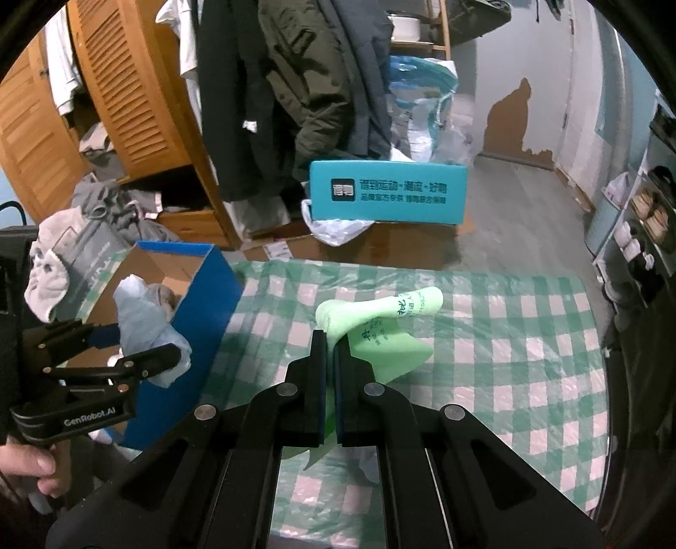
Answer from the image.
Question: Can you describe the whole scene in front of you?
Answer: You are looking into a cluttered room with a green and white checked plastic sheet spread out in front of you. Jackets hang near a louvred wooden wardrobe, and a teal box sits beyond the sheet. Shoes are lined up on a rack at the right, and a second gripper is visible on the left.

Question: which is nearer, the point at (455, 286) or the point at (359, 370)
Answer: The point at (359, 370).

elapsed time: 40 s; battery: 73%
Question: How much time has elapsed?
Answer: 40 s

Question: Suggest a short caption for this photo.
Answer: Gripper holding a green plastic bag

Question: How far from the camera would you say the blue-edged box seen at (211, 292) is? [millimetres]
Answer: 349 millimeters.

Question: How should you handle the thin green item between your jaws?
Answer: Keep a gentle but steady grip and move it slowly so the thin plastic doesn't tear or slip.

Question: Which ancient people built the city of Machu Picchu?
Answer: The Inca built Machu Picchu.

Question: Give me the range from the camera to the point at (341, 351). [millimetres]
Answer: 107 millimeters.

